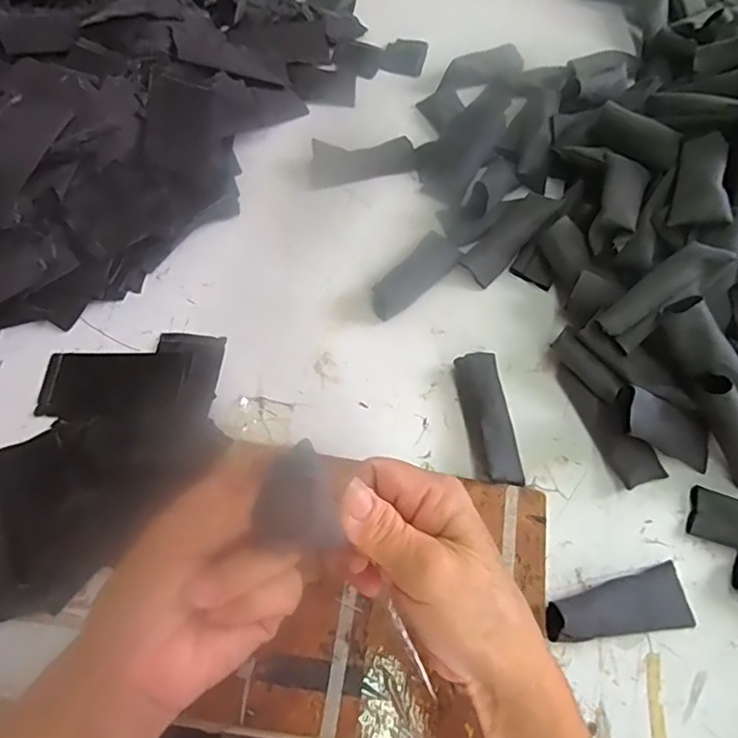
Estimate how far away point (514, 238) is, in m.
0.498
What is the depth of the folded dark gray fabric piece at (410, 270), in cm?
50.0
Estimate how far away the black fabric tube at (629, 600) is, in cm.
38.4
